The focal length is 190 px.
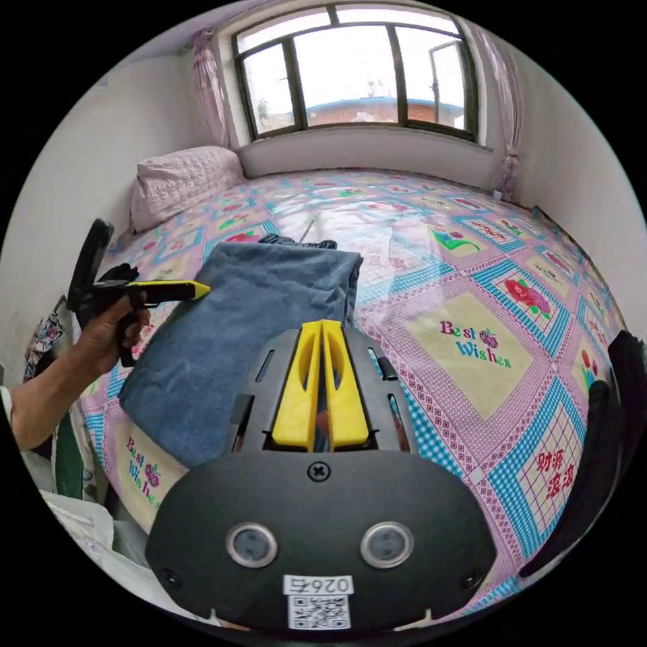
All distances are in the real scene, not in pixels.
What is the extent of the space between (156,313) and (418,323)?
1.929ft

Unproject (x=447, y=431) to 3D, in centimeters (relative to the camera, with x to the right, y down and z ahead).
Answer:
(15.3, 12.6, 18.8)

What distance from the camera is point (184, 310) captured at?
0.28m

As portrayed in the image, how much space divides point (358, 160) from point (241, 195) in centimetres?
107.2

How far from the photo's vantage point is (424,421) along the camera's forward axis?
0.20 m

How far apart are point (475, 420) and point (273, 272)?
376mm

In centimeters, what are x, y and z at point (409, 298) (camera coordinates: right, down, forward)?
(15.7, -5.7, 32.9)

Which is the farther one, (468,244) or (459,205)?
(459,205)

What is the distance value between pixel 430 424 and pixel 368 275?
0.30 m

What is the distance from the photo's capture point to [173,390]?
19.9 centimetres

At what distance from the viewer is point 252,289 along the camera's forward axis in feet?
0.96

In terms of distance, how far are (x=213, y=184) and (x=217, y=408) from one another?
195.4 centimetres

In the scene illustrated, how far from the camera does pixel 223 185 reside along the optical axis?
133.2 centimetres

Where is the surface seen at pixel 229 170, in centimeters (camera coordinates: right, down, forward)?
(-90.4, -152.0, 130.6)

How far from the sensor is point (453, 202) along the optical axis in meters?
0.72

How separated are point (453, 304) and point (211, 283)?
450 millimetres

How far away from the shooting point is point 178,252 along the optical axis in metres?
0.59

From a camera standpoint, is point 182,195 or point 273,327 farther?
point 182,195

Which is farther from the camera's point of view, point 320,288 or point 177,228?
point 177,228

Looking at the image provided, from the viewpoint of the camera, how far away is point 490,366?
0.23 m

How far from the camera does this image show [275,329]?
24.9cm

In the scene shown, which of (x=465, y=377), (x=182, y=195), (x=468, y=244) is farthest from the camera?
(x=182, y=195)

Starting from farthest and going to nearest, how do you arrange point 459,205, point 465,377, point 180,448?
point 459,205 > point 465,377 > point 180,448
